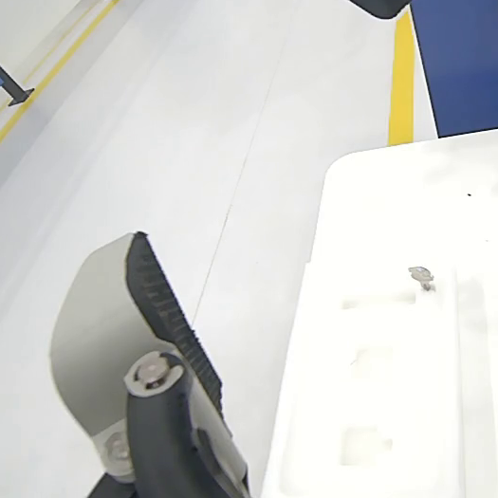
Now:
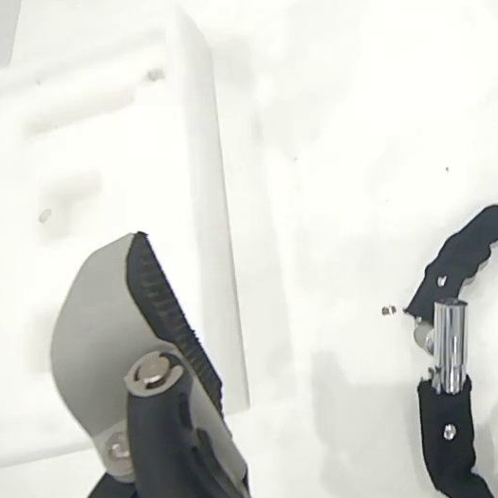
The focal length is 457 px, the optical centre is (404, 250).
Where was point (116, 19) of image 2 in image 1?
[385, 238]
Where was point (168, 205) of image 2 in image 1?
[433, 378]
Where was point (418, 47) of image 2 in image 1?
out of view
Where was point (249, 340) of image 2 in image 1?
[470, 476]
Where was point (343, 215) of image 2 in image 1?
out of view
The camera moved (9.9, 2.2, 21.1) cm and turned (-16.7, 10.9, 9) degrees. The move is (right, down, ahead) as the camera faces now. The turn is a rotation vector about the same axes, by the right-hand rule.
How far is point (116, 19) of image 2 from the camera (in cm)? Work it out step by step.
Same point in image 1: (385, 238)
Lens distortion: too large to triangulate
Depth: about 40.8 cm
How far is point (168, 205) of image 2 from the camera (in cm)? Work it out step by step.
Same point in image 1: (433, 378)
Lens distortion: small
With the camera's turn undone = (433, 378) rotated by (16.7, -10.9, -9) degrees = (355, 243)
Disparity in x = 355 - 168 = 187 px
Pixels from centre = 355 - 404 = -49 px
Depth = (focal length * move right - pixels from centre * move ahead) / disparity = (457 * 9.9 - (-49) * 21.1) / 187 = (4524.3 - (-1033.9)) / 187 = 5558.2 / 187 = 29.7 cm
